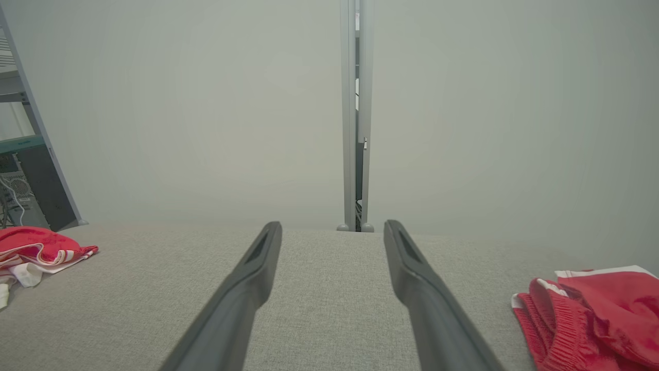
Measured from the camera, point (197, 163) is 770 mm away.
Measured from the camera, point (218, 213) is 818 mm away.
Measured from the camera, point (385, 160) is 706 mm away.
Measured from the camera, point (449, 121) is 647 mm away.
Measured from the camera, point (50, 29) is 682 mm away.
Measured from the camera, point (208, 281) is 336 mm away.
